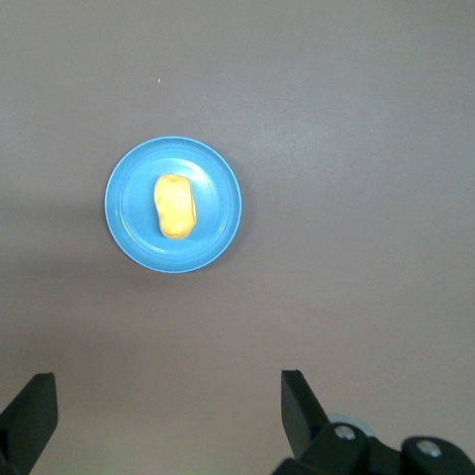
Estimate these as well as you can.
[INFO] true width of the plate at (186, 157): 7.7 inches
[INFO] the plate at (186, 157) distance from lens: 21.5 inches
